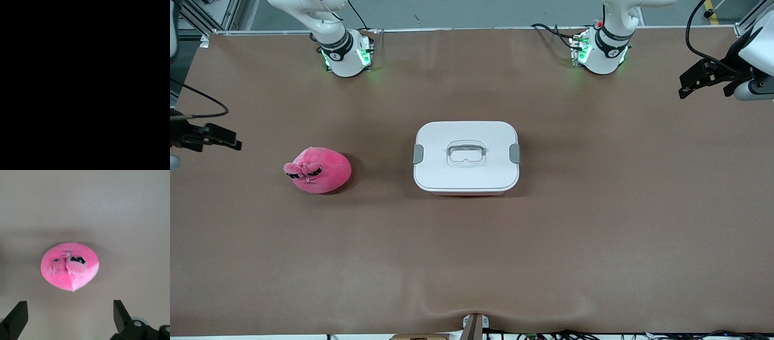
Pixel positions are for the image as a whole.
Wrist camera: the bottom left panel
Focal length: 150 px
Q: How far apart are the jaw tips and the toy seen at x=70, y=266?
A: Around 21.7 centimetres
